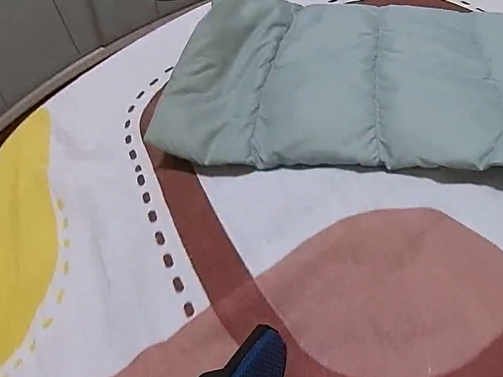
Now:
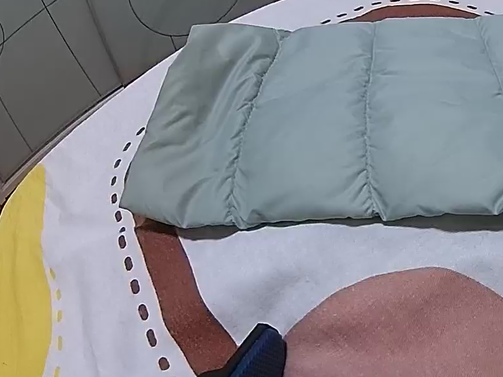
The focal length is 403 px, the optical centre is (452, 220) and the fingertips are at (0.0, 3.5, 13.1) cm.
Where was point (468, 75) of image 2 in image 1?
[462, 61]
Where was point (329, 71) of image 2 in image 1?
[342, 44]
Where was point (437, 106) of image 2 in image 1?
[435, 82]
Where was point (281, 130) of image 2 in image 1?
[300, 87]
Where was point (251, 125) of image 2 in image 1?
[271, 81]
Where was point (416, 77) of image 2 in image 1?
[418, 56]
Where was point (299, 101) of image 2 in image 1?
[316, 65]
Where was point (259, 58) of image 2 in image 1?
[277, 26]
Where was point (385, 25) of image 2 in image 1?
[390, 10]
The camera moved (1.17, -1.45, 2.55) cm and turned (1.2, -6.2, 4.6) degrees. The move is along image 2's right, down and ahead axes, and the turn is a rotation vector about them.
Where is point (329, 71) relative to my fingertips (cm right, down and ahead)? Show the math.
Match in image 1: (342, 44)
Lens distortion: too large to triangulate
Depth by eye ≈ 16.0 cm
Right of the camera ≈ -5.3 cm
Down from the camera ≈ -6.5 cm
From the fingertips = (right, down, depth) − fingertips = (-5.3, -6.5, 16.0) − (0.0, 3.5, 13.1) = (-5.3, -10.0, 2.9) cm
Between the fingers? no
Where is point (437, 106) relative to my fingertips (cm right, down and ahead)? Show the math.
Match in image 1: (435, 82)
Lens distortion: small
With the camera's turn undone = (435, 82) rotated by (-1.2, 6.2, -4.6) degrees = (468, 91)
Parallax in x = 468 − 437 = 31 px
Pixels from centre = 468 − 452 = 16 px
Depth = (focal length × move right − pixels from centre × move ahead) ÷ parallax = (403 × 1.17 − 16 × 2.55) ÷ 31 = (471.51 − 40.8) ÷ 31 = 430.71 ÷ 31 = 13.9 cm
Right of the camera ≈ -0.5 cm
Down from the camera ≈ -4.1 cm
From the fingertips = (right, down, depth) − fingertips = (-0.5, -4.1, 13.9) − (0.0, 3.5, 13.1) = (-0.5, -7.6, 0.8) cm
Between the fingers? no
